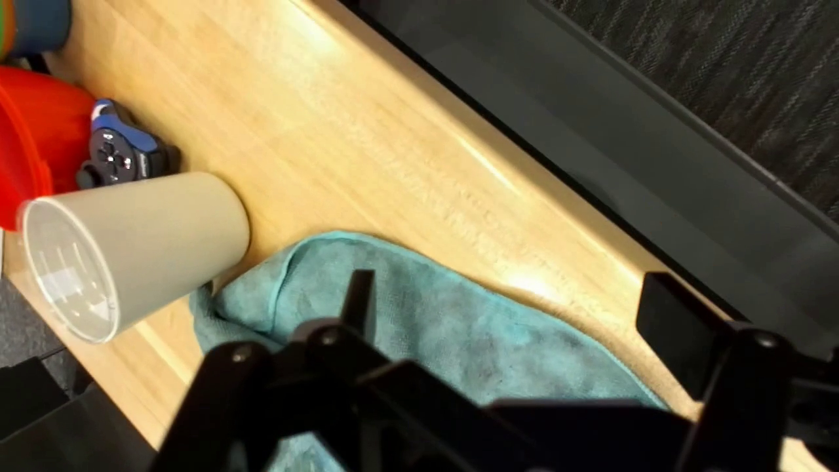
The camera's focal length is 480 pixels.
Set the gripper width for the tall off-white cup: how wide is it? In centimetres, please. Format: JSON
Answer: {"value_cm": 8.9}
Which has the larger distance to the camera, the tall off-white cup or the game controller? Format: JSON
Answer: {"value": "game controller"}
